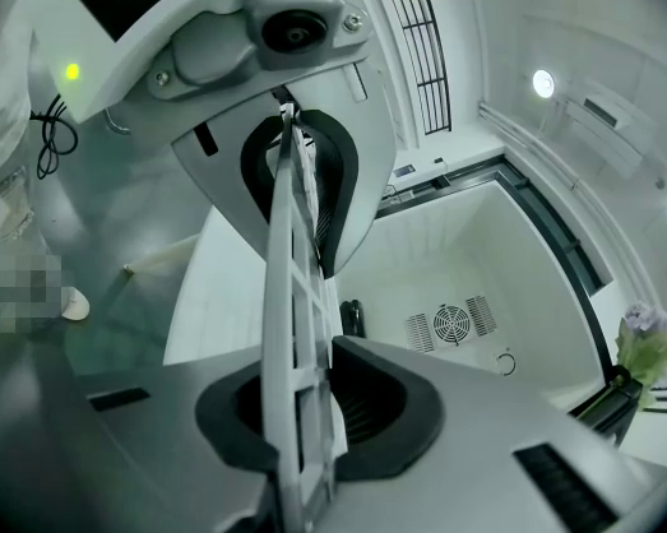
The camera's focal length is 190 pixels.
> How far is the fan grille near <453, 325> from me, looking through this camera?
0.389 meters.
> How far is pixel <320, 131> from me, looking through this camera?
0.065 meters.
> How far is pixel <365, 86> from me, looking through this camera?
0.056 meters.
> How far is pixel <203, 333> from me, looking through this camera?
0.197 meters.
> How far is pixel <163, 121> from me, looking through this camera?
0.045 meters.
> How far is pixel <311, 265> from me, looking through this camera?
0.111 meters.
